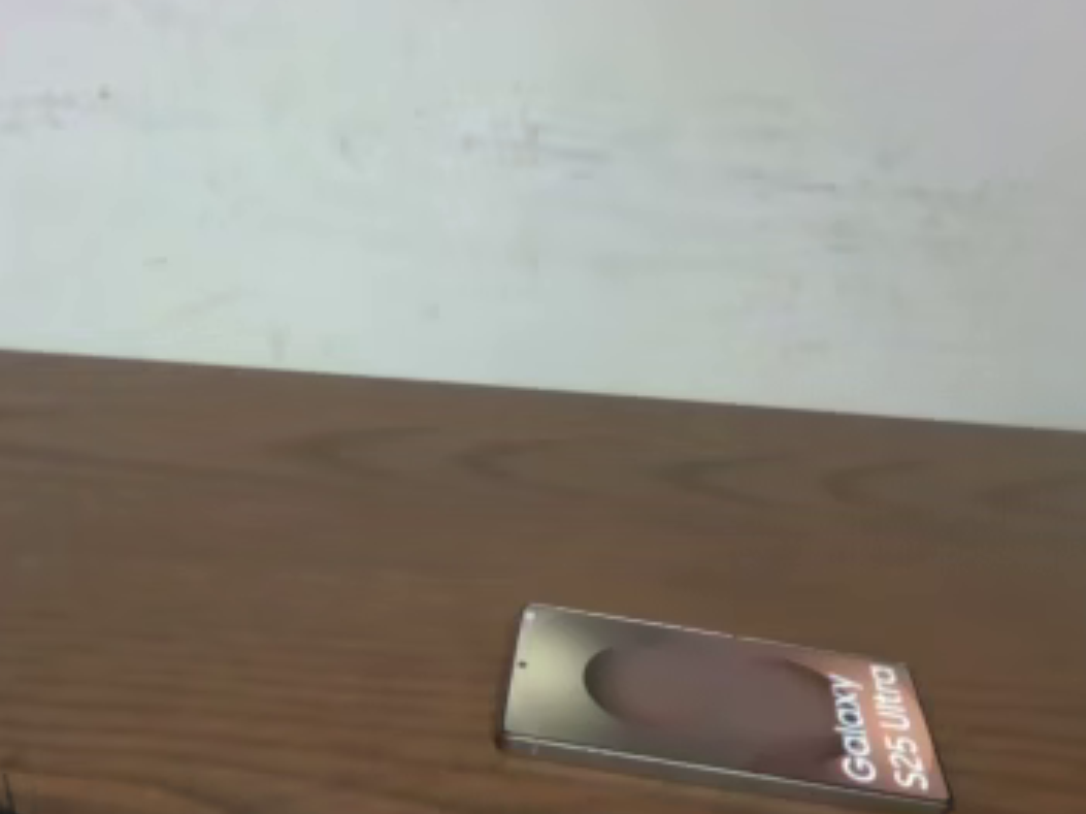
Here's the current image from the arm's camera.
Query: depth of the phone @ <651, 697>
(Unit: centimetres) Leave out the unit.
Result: 37.2
